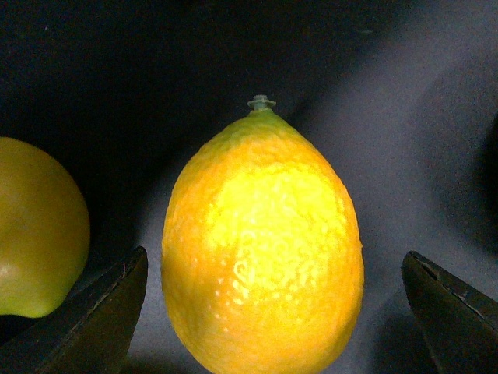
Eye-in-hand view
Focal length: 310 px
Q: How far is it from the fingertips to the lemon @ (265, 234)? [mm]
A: Distance is 32mm.
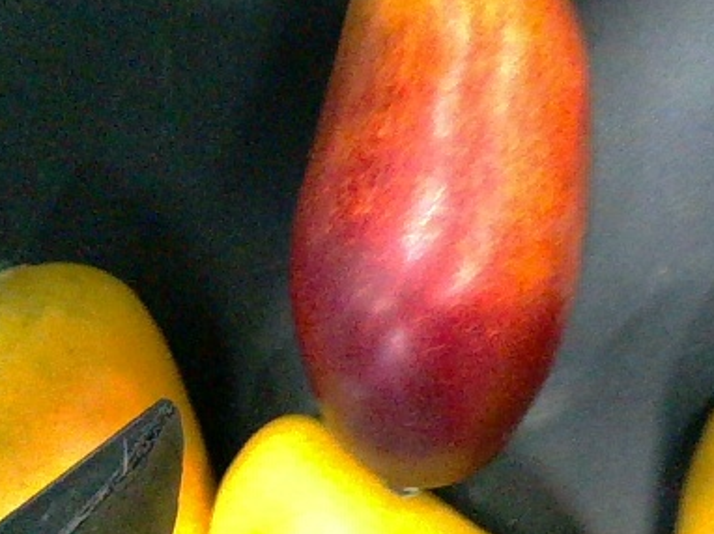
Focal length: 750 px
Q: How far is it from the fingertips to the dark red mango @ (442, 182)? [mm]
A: Distance is 45mm.
